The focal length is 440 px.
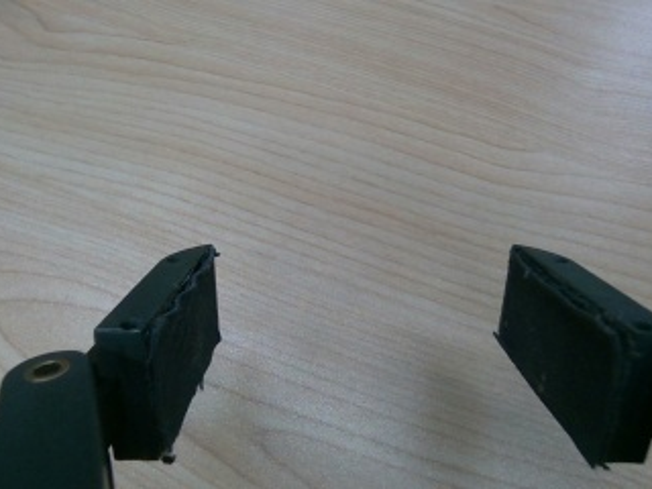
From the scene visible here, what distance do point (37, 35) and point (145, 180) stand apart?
0.359ft

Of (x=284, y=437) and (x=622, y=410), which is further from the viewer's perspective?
(x=284, y=437)

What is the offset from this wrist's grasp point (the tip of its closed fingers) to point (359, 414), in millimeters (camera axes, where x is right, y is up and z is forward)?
(1, -38, 3)

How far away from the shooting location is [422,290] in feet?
0.44

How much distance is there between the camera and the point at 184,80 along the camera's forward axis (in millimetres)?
185

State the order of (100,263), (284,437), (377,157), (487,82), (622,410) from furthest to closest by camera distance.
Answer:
1. (487,82)
2. (377,157)
3. (100,263)
4. (284,437)
5. (622,410)

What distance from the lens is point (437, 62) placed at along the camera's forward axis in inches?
7.68

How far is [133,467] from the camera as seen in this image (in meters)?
0.11

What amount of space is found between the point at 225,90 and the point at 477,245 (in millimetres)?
117

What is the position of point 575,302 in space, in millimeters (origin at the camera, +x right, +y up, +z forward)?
(41, -10, 73)

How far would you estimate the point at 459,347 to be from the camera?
0.414 ft

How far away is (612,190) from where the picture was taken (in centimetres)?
15.8

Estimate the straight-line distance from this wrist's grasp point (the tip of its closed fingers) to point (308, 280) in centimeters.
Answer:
2.7

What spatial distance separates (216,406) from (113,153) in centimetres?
10.2

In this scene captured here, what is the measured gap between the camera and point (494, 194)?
0.16 metres

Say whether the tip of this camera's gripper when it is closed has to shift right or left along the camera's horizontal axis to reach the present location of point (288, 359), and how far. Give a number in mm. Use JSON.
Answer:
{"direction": "left", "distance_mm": 18}

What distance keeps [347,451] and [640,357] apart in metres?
0.07

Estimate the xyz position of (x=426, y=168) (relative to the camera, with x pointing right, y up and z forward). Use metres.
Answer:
(0.037, 0.028, 0.161)

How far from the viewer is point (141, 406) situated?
0.07 m

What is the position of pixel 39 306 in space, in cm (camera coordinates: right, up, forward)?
(-8.4, -1.8, 12.9)

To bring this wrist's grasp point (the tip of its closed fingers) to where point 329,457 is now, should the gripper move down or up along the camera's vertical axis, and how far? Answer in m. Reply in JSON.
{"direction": "down", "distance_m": 0.047}

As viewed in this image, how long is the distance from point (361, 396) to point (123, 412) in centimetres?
6.7

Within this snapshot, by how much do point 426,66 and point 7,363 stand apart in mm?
187

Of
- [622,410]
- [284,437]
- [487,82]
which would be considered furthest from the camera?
[487,82]

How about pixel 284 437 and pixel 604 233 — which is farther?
pixel 604 233

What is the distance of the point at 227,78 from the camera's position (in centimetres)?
18.6

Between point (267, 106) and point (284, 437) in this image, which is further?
point (267, 106)
